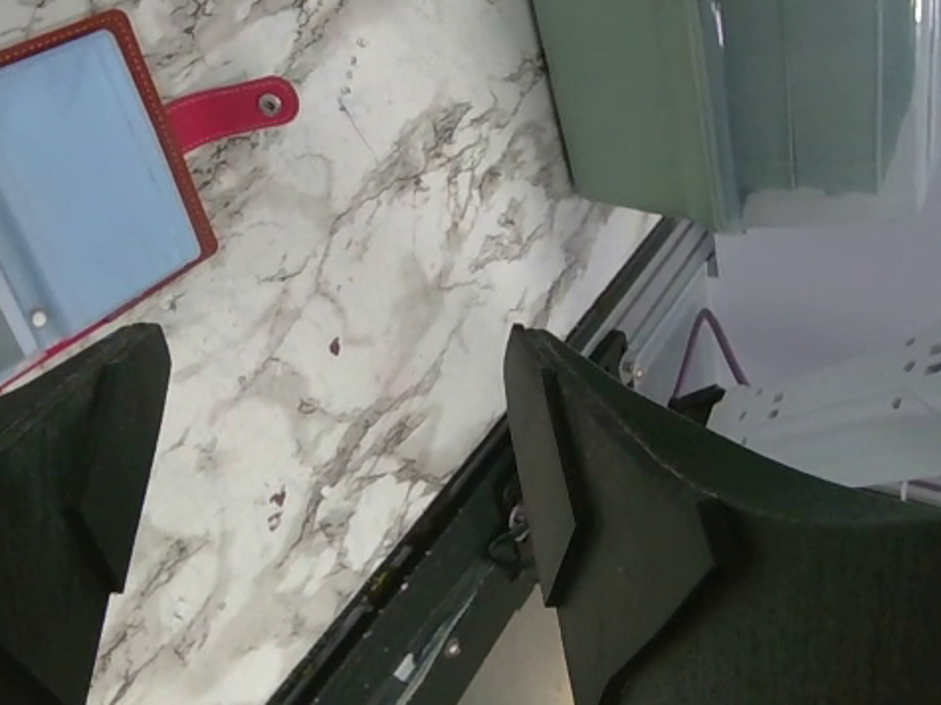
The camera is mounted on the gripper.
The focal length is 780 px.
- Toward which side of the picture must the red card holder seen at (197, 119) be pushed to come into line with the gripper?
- Right
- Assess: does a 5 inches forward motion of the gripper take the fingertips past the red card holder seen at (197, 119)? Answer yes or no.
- No
